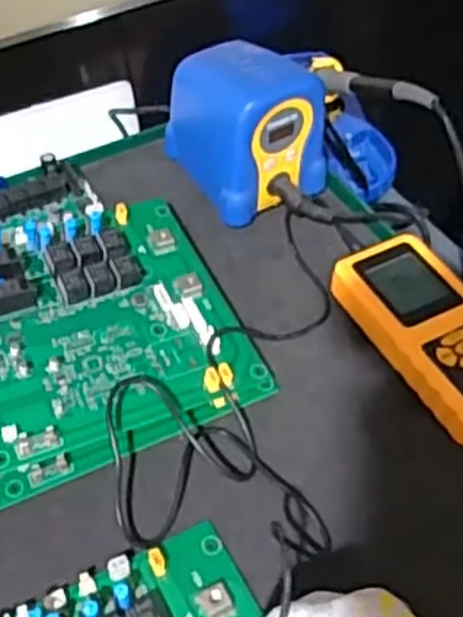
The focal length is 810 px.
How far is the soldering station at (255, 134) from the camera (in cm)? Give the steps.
Edges: (245, 41), (245, 226)
Actual size ≈ 14.3 cm
Size in the image = 226 − 41 = 185 px
Depth = focal length × actual size ÷ size in the image = 810 × 14.3 ÷ 185 = 62.6 cm
